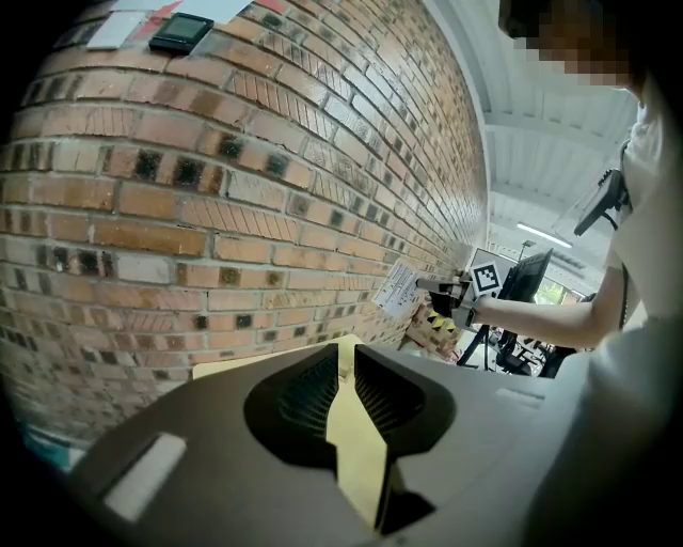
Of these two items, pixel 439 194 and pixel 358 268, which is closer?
pixel 358 268

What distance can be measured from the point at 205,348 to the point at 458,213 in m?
1.58

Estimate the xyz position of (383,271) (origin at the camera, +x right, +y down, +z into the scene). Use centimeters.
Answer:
(17.0, 1.2, 66.3)

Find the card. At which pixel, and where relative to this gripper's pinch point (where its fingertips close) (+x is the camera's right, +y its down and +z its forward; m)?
(398, 287), offset (0.138, -0.003, 0.300)

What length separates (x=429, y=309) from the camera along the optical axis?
1.16 metres

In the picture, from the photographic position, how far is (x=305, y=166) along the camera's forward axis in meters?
0.30

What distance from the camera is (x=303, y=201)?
1.104ft

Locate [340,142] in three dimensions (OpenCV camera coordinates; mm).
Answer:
(-5, -301, 326)

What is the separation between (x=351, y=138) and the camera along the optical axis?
1.099 ft

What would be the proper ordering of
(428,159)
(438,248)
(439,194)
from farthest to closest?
(438,248), (439,194), (428,159)

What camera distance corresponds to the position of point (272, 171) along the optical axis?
0.27 meters

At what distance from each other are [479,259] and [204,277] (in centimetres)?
319.7

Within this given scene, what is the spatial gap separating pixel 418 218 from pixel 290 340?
28.41 inches

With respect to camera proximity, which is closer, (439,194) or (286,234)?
(286,234)

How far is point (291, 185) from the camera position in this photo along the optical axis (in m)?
0.30

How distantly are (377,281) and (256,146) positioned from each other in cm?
59.0

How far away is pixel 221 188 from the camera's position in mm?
226

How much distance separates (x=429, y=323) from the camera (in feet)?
3.73
